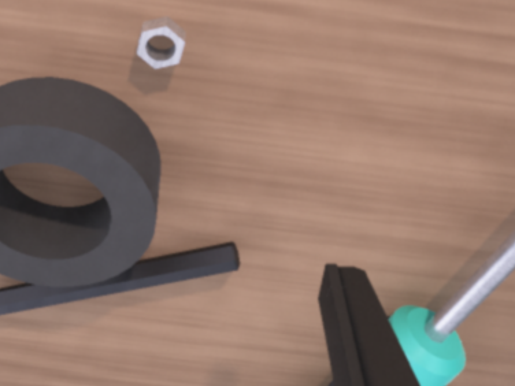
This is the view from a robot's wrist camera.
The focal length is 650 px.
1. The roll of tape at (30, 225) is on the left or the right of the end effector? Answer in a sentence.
For the roll of tape at (30, 225), it's left.
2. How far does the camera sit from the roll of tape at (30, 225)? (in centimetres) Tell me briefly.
Depth: 17.2 centimeters.
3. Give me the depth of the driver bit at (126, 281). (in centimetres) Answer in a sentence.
Its depth is about 18.6 centimeters.
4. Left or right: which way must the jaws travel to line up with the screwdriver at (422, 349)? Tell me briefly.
Right for the screwdriver at (422, 349).
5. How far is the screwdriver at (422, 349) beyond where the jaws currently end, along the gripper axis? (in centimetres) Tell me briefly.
1.9 centimeters ahead.
